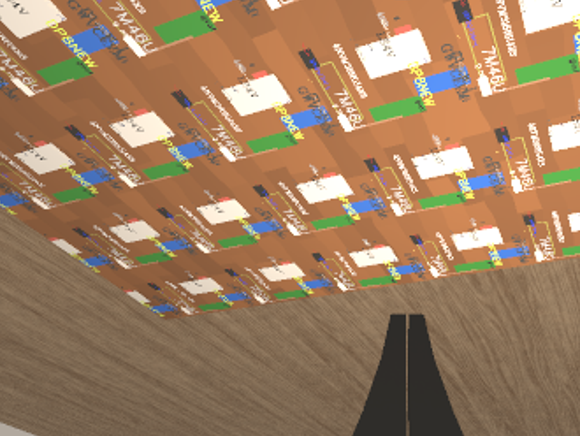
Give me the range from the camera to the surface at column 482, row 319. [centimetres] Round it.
Looks like 230 cm.
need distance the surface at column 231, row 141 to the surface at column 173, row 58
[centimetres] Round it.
That's roughly 11 cm.
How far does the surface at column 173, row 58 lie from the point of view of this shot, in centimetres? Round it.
Around 57 cm.
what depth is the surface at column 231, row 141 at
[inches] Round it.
26 in or so.
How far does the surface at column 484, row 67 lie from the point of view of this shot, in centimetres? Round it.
That's 49 cm.
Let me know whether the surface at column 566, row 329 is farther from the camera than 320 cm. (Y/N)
N
